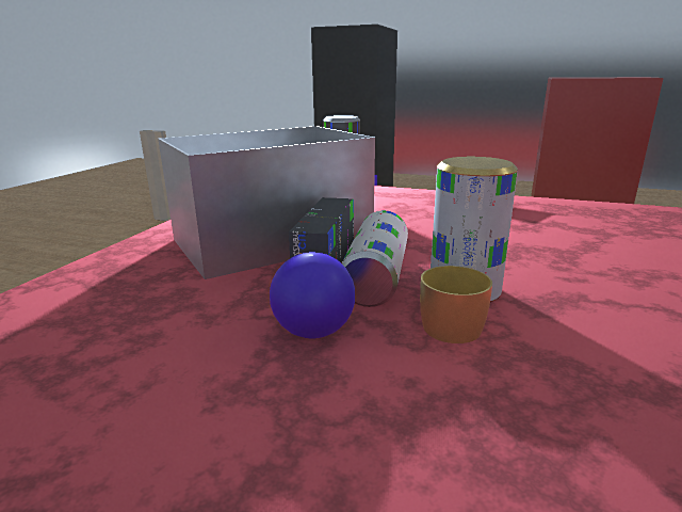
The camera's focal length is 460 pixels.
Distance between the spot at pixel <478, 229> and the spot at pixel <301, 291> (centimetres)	15.8 centimeters
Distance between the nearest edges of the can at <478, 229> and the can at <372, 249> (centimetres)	2.7 centimeters
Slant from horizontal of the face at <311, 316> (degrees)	89°
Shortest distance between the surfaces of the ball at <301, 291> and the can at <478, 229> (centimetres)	9.0 centimeters
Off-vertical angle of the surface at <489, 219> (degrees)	0°
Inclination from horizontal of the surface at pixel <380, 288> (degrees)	90°
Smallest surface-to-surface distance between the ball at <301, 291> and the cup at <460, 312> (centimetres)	5.2 centimeters
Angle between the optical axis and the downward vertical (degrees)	68°
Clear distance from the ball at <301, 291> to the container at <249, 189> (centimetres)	11.6 centimeters
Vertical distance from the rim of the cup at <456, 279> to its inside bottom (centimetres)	3.8 centimeters
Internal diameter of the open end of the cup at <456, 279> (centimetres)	5.2 centimeters
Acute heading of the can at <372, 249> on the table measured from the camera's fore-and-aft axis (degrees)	12°
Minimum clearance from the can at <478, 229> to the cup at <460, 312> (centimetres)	1.1 centimeters
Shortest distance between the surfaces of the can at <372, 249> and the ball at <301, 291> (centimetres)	1.5 centimeters
